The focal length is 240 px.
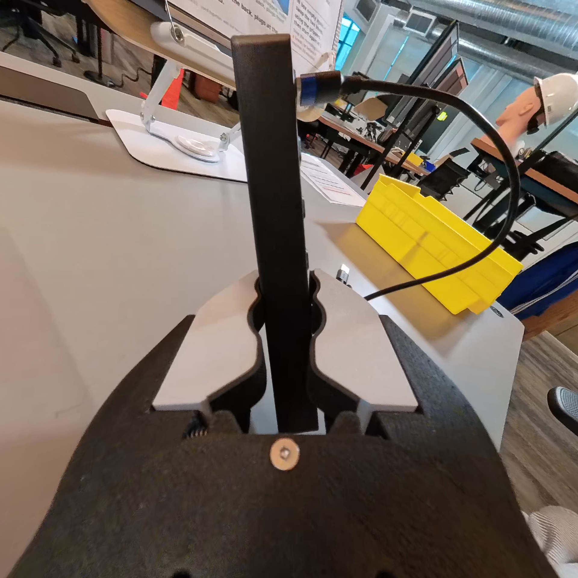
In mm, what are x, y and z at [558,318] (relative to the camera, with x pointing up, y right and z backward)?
(-246, 2280, -2051)

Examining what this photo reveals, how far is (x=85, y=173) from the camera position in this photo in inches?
9.95

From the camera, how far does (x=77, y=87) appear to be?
38.2 cm

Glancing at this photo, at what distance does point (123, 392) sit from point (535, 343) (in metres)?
3.904

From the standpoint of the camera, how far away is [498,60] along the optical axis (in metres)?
4.713

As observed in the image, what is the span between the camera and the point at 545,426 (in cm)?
166.6

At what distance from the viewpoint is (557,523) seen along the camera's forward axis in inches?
9.84

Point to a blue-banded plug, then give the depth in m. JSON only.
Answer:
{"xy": [315, 89], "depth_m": 0.097}

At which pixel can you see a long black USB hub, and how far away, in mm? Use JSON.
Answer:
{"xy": [269, 156], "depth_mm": 96}

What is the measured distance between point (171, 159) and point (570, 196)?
1.765 m

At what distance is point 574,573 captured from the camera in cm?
20.7

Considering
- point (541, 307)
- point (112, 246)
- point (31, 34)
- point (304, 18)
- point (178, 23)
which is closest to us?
point (112, 246)

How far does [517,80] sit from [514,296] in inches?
237.97

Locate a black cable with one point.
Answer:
(515,175)

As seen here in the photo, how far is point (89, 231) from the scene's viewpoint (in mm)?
205

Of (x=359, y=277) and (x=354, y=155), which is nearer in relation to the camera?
(x=359, y=277)

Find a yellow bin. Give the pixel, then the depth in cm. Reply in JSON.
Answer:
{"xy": [438, 240], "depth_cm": 41.2}

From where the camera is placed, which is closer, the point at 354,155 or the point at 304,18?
the point at 304,18

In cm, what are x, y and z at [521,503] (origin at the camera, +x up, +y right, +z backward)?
(-100.6, 109.2, -113.7)

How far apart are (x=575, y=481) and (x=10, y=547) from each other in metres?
2.422

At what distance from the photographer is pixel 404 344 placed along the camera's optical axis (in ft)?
0.267

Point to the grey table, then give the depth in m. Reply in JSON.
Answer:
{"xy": [94, 250], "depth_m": 0.195}
